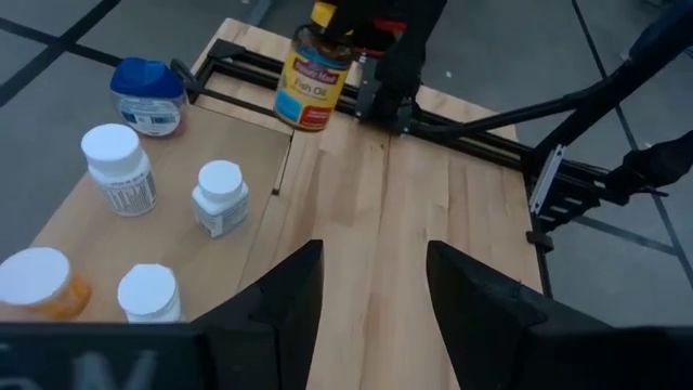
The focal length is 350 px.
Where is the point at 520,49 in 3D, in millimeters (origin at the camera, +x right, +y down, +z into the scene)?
(1484, -1290, 3012)

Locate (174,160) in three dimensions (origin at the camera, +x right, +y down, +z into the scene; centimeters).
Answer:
(-20.8, -4.5, 41.8)

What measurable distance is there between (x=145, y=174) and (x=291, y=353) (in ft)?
1.092

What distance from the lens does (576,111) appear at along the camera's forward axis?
667 mm

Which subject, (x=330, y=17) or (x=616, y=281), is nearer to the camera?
(x=330, y=17)

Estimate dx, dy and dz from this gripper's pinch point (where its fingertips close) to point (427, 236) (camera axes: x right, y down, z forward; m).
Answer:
(0.134, 0.052, 0.539)

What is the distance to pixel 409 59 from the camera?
2.022 feet

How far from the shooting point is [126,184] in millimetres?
325

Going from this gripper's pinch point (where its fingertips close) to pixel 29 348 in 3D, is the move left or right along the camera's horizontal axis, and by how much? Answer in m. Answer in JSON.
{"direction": "left", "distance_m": 0.041}

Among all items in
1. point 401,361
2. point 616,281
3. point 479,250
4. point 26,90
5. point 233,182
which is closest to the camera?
point 233,182

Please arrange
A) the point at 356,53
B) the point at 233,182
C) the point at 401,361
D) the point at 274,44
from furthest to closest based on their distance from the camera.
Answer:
the point at 274,44 → the point at 401,361 → the point at 356,53 → the point at 233,182

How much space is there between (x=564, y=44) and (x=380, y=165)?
358.5 centimetres

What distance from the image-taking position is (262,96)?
2.356ft

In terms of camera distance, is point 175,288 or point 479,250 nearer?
point 175,288

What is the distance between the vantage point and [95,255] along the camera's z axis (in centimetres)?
33.9

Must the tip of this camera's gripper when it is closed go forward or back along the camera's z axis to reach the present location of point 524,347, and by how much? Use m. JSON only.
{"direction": "back", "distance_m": 0.050}

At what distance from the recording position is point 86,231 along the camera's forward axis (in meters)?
0.348

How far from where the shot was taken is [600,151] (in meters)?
2.488

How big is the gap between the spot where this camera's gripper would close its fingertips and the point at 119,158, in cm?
28.9

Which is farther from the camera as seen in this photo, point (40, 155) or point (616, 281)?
point (616, 281)

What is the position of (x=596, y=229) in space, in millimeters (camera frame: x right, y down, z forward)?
(1432, 178, 2012)

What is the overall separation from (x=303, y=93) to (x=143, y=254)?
240 millimetres

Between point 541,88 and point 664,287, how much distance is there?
1622 millimetres

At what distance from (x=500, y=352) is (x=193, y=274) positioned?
1.139 feet

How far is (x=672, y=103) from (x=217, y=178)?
4.390 m

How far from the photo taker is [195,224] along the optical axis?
0.383 meters

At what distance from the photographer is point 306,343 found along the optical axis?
82 millimetres
